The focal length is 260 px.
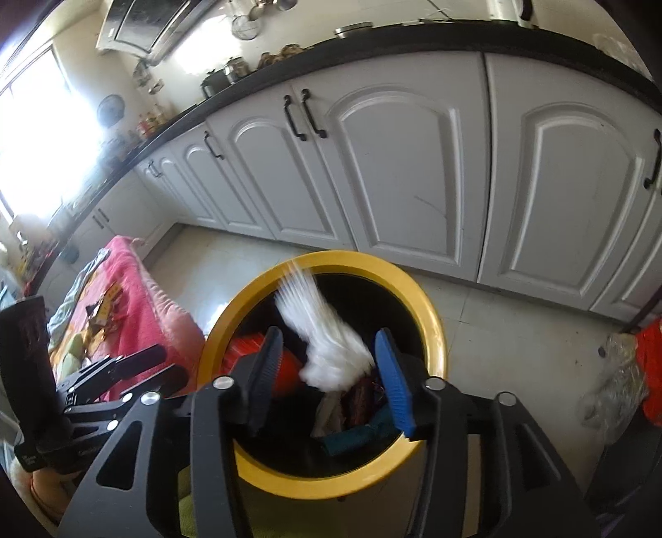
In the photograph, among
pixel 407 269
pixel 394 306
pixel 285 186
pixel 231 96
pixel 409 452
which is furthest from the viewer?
pixel 407 269

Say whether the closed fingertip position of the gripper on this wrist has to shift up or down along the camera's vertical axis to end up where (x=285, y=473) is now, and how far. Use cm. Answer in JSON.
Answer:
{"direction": "down", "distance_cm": 14.9}

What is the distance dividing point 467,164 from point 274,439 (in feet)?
1.840

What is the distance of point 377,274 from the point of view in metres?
0.272

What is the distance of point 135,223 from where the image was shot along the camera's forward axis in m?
1.450

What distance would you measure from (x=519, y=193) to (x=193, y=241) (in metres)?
1.792

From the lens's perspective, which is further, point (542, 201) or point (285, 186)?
point (285, 186)

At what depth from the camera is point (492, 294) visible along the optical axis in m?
0.686

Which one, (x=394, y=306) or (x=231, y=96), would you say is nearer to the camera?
(x=394, y=306)

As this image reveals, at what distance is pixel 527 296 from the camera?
618 mm

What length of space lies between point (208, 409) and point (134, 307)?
0.349 metres

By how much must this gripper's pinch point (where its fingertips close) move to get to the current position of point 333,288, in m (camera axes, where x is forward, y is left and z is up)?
(0.196, -0.005, 0.016)

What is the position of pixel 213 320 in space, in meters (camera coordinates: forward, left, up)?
(1.068, 0.528, -0.220)

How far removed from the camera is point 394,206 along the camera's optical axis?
605 mm

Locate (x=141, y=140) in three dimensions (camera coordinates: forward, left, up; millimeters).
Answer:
(1553, 1654, 1162)

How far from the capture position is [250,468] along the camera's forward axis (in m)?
0.175

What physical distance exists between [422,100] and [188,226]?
74.77 inches

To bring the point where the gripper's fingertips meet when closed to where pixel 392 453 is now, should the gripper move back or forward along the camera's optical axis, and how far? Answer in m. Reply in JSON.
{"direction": "forward", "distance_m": 0.025}

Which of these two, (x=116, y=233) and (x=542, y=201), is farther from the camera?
(x=116, y=233)

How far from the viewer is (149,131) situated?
4.641 ft

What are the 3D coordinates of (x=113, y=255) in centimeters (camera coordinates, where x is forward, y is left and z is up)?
(51.4, 59.6, 4.7)

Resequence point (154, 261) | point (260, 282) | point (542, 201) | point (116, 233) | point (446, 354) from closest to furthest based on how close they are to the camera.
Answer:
point (446, 354), point (260, 282), point (542, 201), point (116, 233), point (154, 261)

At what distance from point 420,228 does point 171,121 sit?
1.432 m

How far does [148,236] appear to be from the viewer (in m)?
1.562

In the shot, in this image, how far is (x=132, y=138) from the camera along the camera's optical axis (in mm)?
1494

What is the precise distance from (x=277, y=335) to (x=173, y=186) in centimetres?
151.6

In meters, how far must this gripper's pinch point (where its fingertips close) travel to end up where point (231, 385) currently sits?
0.064
